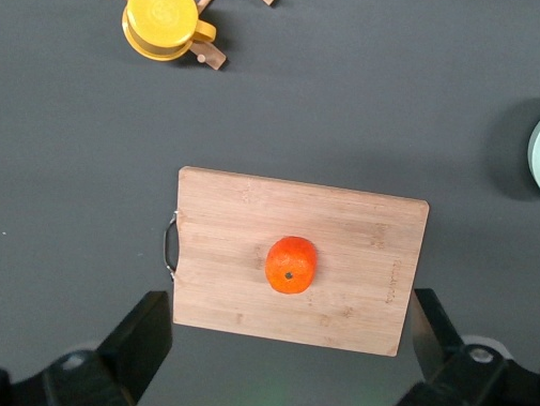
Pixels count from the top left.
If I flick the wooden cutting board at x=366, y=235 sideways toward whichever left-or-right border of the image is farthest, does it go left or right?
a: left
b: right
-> a
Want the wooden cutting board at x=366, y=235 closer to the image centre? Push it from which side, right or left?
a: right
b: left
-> a
